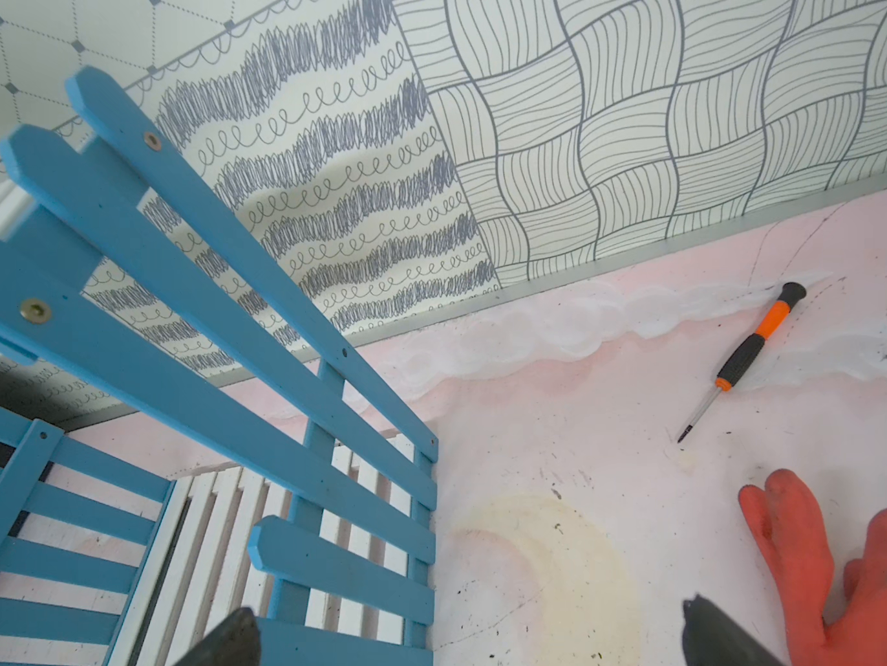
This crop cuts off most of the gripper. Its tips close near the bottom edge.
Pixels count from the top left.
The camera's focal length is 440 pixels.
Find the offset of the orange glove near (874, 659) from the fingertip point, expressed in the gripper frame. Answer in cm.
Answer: 18.6 centimetres right, 10.7 centimetres down, 6.4 centimetres forward.
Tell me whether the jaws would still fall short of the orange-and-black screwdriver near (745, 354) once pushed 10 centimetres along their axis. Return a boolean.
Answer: True
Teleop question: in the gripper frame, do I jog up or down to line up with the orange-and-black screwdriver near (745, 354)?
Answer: Down.
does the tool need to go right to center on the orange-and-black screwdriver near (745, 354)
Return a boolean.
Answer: True
